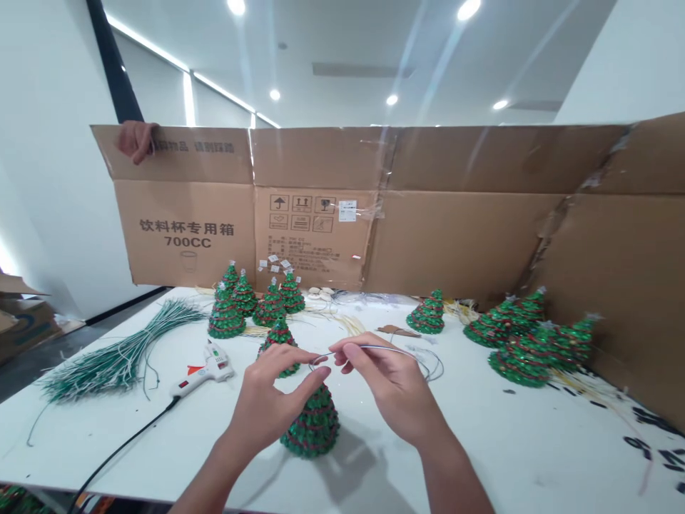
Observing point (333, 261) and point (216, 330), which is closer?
point (216, 330)

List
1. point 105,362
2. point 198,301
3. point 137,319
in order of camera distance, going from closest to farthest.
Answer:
1. point 105,362
2. point 137,319
3. point 198,301

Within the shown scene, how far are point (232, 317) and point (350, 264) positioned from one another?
0.41m

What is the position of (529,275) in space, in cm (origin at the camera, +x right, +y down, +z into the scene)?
(56.3, 7.3, 79.6)

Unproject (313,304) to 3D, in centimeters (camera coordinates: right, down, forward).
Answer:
(-10.2, 21.4, 76.5)

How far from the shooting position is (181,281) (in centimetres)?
75.8

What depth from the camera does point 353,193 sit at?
66.1 cm

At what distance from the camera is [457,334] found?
0.72 metres

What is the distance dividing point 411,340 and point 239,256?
63.8 cm

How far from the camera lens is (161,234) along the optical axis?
0.68 metres

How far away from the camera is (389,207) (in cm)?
69.6

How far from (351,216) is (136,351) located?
70.6 cm

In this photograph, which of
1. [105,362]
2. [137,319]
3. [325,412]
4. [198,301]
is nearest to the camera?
[325,412]

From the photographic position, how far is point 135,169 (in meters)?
0.59

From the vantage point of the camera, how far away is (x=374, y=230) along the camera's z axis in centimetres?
71.9

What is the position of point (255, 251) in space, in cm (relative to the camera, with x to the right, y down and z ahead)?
(-31.0, -2.5, 75.3)

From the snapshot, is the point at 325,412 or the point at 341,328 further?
the point at 341,328

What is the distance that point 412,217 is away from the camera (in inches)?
27.78

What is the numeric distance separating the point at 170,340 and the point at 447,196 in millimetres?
896

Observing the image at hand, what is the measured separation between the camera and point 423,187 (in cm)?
66.6

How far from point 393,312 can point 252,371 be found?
61.7 centimetres

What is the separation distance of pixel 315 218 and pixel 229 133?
0.39 meters

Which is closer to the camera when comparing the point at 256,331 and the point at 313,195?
the point at 256,331
